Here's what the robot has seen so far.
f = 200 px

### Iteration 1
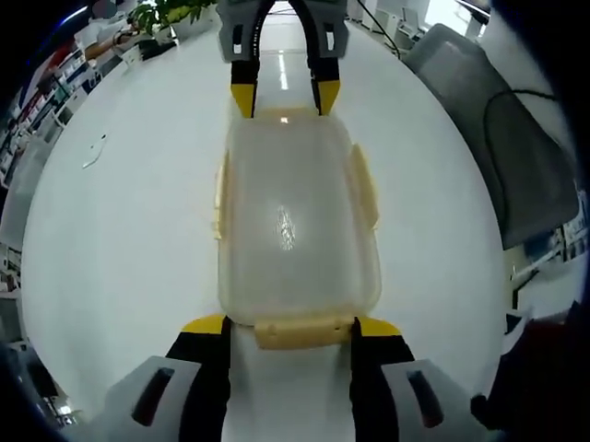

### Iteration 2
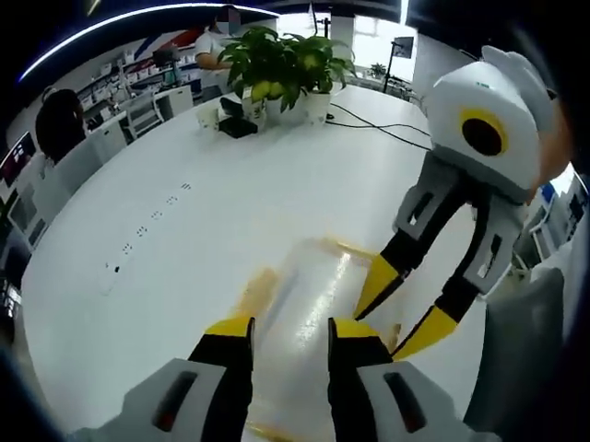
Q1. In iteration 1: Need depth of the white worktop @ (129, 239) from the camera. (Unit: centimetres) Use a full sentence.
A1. The white worktop @ (129, 239) appears at a camera distance of 13.9 cm.

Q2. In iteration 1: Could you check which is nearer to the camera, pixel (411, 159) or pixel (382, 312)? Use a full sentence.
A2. Between pixel (411, 159) and pixel (382, 312), the lens is nearest to pixel (382, 312).

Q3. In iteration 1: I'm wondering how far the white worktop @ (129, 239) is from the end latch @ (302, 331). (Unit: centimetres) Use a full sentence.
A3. The vector from the end latch @ (302, 331) to the white worktop @ (129, 239) has a length of 17.3 cm.

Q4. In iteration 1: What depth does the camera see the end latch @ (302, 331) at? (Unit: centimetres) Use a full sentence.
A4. The end latch @ (302, 331) sits 10.7 cm from the camera.

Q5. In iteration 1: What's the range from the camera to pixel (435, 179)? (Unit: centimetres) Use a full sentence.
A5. Relative to the camera, pixel (435, 179) sits at a depth of 15.9 cm.

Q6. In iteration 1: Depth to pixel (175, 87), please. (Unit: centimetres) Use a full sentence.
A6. The depth at pixel (175, 87) is 21.2 cm.

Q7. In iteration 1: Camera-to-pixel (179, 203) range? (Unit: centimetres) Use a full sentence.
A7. The z-distance from the camera to pixel (179, 203) is 14.9 cm.

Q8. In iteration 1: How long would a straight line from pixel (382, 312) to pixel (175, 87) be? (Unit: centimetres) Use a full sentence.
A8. The 3D distance between pixel (382, 312) and pixel (175, 87) comes to 39.9 cm.

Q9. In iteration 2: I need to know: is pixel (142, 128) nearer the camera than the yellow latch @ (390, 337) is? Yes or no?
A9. No

